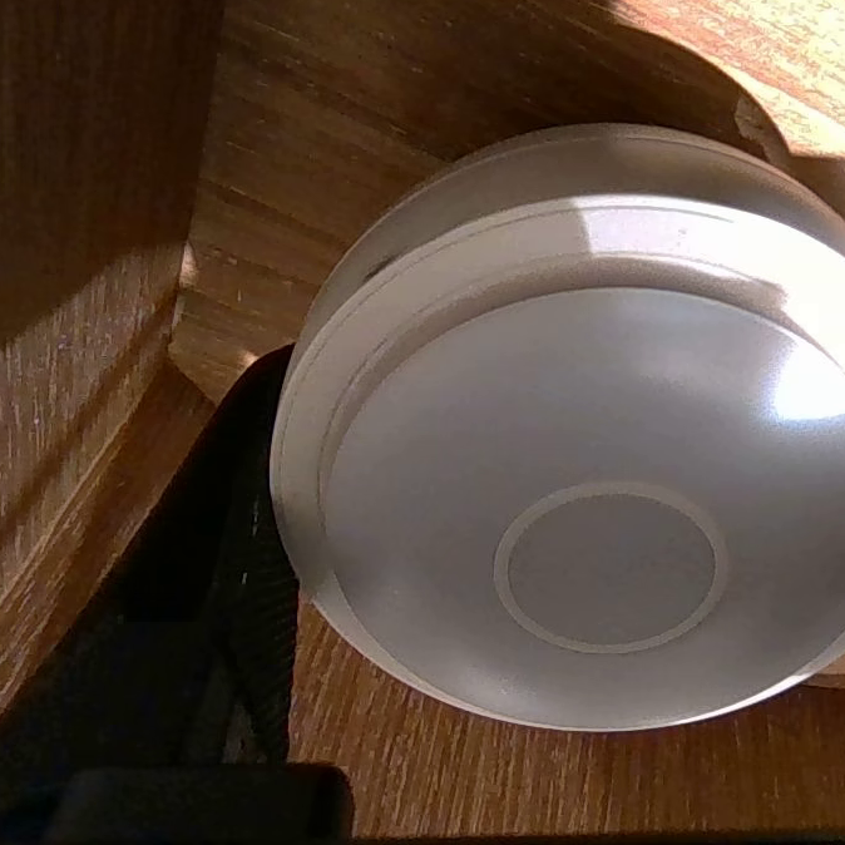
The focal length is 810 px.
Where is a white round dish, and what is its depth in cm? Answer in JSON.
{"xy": [613, 441], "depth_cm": 7.7}
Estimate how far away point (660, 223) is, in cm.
7.1
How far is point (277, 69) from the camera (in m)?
0.12
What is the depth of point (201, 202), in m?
0.14
